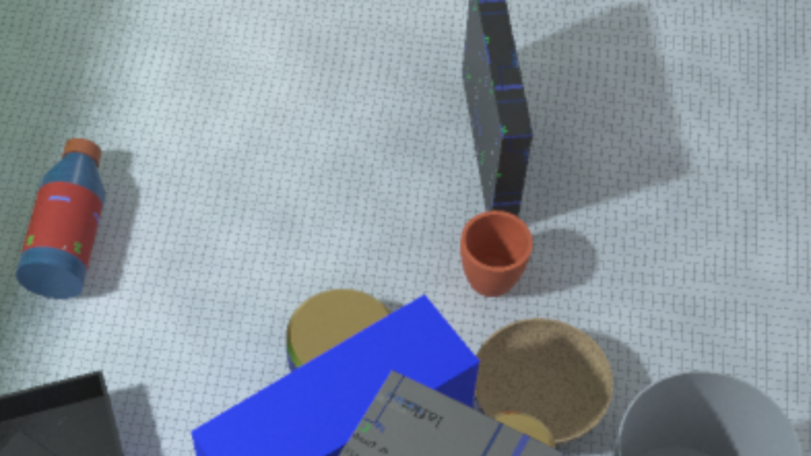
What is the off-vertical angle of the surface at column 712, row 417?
About 5°

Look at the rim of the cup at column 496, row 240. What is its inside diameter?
About 4.8 cm

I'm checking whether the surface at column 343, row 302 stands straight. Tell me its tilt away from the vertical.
About 88°

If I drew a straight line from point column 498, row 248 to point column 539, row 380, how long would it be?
About 11.6 cm

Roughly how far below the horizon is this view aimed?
About 56°

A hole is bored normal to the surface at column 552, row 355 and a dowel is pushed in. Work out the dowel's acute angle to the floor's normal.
About 35°

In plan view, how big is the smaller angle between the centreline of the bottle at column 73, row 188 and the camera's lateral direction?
About 84°

